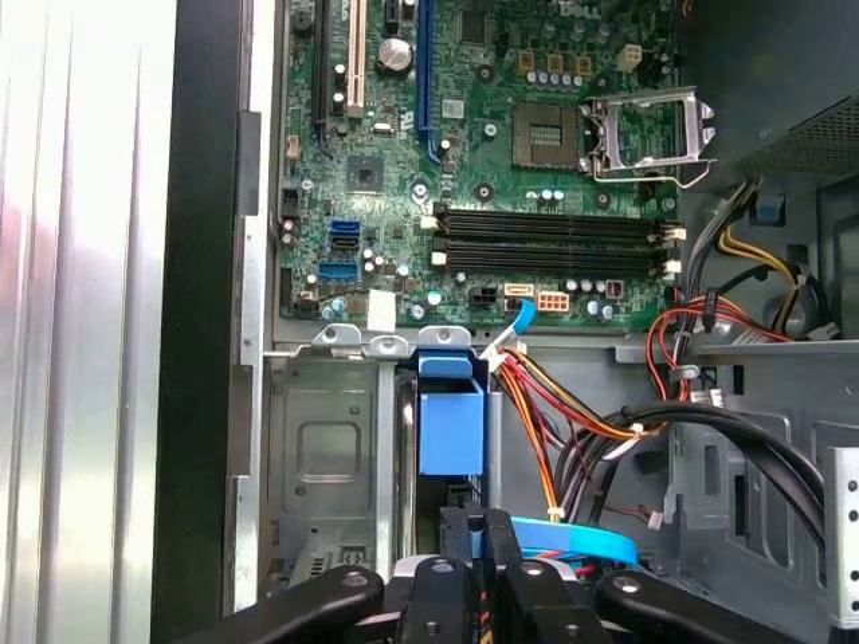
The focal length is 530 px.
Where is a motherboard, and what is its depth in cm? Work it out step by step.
Location: (443, 128)
Edges: (283, 164), (658, 164)
Size in pixels = 658 - 283 = 375 px
Physical size ≈ 22.8 cm
Depth = focal length * physical size / size in pixels = 530 * 22.8 / 375 = 32.2 cm
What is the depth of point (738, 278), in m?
0.354
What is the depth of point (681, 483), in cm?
28.8
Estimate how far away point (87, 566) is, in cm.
30.7
